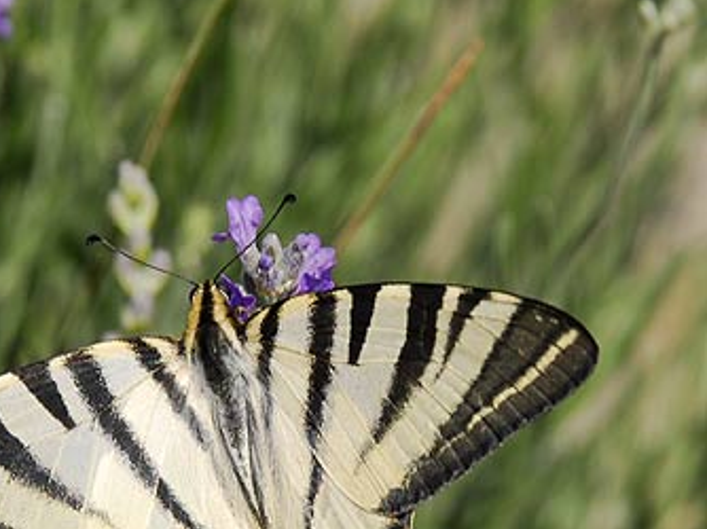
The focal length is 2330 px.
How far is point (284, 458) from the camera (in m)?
0.218
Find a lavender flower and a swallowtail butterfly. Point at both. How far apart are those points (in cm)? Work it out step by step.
Lavender flower: pixel (272, 261), depth: about 20.7 cm
Swallowtail butterfly: pixel (225, 472), depth: about 21.6 cm
Offset across the image: about 1.9 cm
Depth offset = 21.6 - 20.7 = 0.9 cm
Total distance = sqrt(offset across the image^2 + depth offset^2) = sqrt(1.9^2 + 0.9^2) = 2.1 cm
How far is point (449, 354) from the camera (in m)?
0.209
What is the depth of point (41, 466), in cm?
20.9
